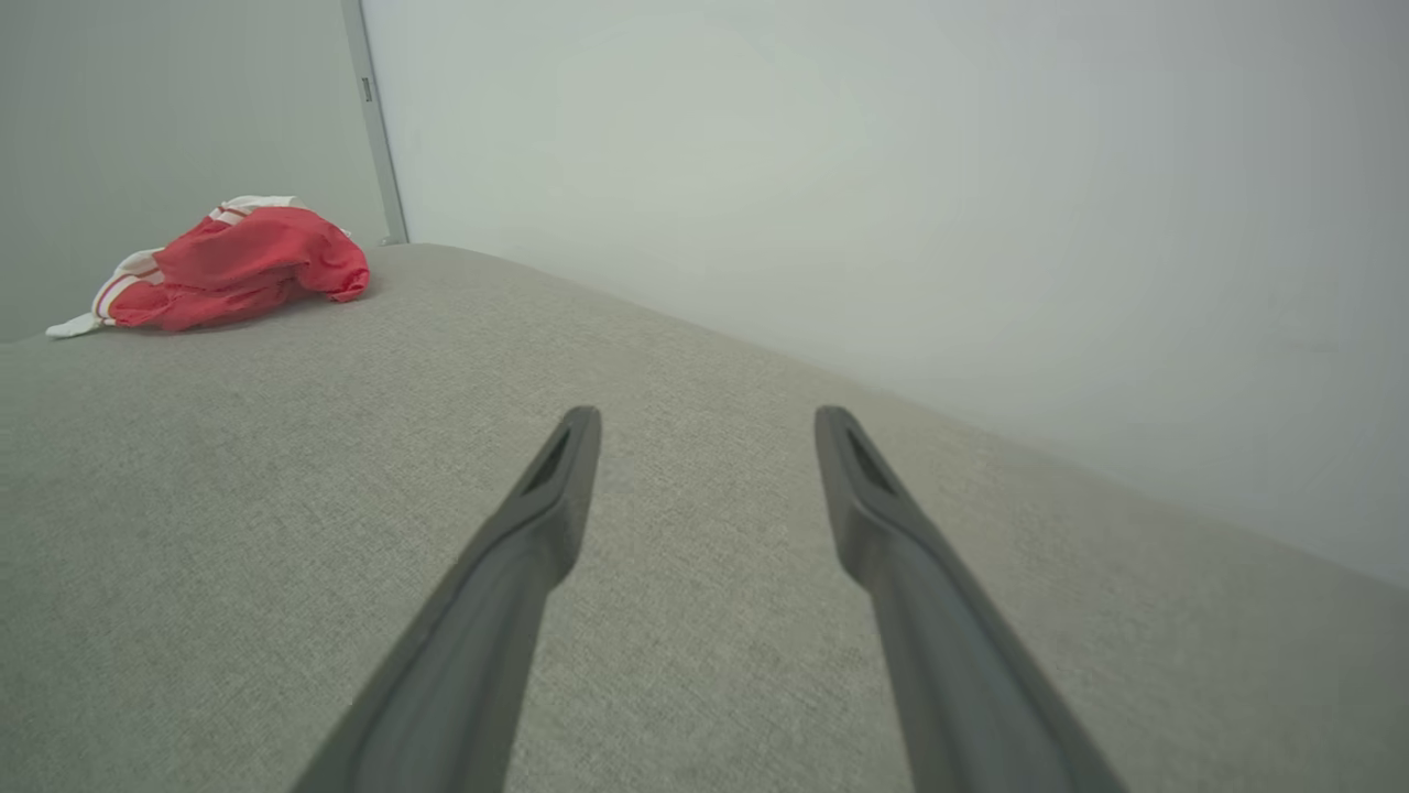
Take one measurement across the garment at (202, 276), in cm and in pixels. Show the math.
True size ≈ 7.2 cm
Edge pixels: (194, 228), (211, 324)
Size in pixels = sqrt((211 - 194)^2 + (324 - 228)^2) = 97 px
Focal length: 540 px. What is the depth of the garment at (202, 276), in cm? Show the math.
Depth = focal length * true size / size in pixels = 540 * 7.2 / 97 = 40.1 cm
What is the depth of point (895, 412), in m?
0.390
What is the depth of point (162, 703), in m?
0.184
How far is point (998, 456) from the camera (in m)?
0.354
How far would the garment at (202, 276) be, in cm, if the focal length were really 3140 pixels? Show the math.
Depth = focal length * true size / size in pixels = 3140 * 7.2 / 97 = 233.1 cm
